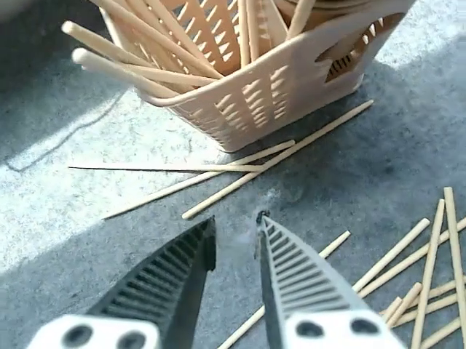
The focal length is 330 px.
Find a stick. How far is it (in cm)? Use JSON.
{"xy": [330, 126], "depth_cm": 27.0}
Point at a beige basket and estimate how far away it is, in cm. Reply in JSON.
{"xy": [300, 76], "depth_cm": 18.4}
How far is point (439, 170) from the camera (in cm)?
25.4
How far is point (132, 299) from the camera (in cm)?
8.8
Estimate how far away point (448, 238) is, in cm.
24.8
